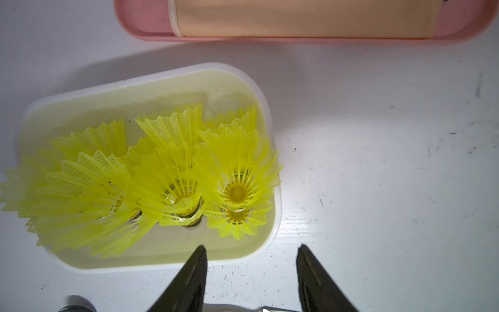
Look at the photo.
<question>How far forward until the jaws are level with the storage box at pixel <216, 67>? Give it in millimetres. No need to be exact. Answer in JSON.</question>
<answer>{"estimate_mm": 92}</answer>
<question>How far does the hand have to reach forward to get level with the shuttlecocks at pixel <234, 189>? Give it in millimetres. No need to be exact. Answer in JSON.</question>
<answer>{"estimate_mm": 58}</answer>
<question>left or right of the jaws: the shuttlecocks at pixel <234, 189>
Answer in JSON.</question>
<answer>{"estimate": "left"}</answer>
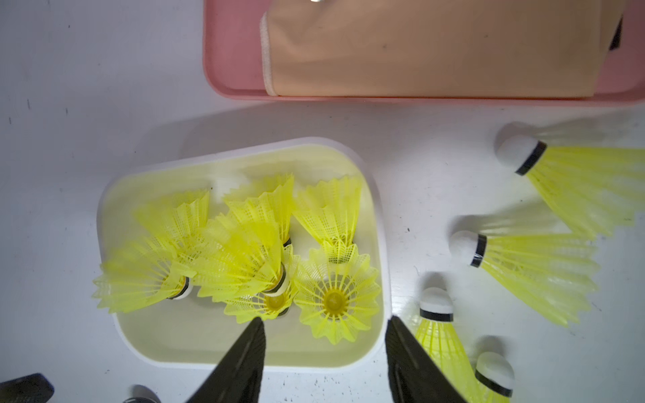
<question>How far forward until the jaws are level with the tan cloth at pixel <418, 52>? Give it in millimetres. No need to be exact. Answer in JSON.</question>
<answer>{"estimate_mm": 157}</answer>
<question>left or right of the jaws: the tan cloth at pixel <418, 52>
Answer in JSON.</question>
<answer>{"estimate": "right"}</answer>
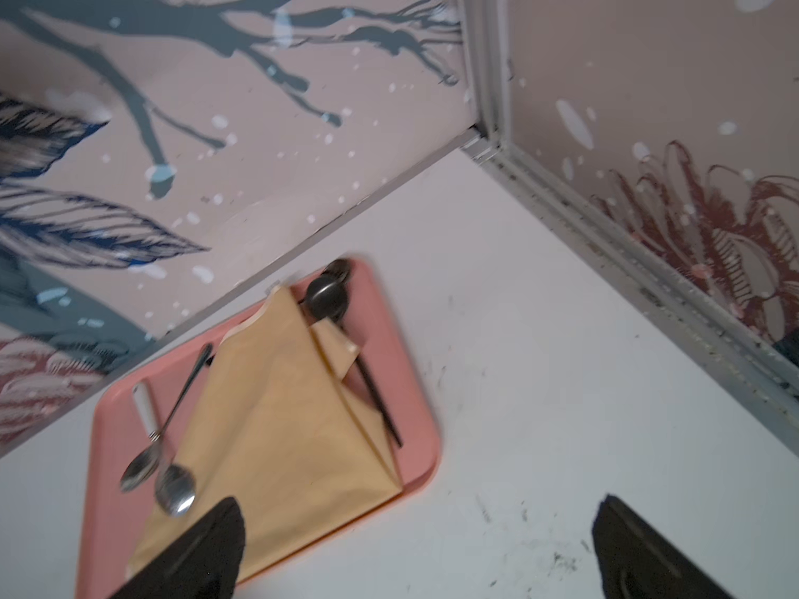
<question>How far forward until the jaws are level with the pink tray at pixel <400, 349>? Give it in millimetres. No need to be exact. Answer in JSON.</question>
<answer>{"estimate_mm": 245}</answer>
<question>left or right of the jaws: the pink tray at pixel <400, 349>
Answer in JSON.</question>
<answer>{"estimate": "left"}</answer>
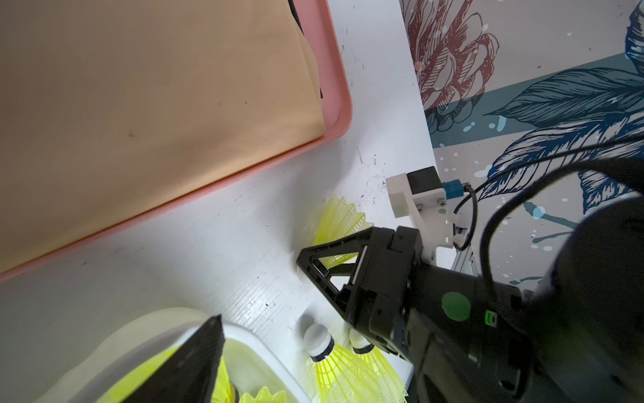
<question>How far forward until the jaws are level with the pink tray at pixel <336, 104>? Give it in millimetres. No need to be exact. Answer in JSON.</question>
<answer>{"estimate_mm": 208}</answer>
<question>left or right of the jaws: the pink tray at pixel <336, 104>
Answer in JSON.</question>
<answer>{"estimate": "right"}</answer>
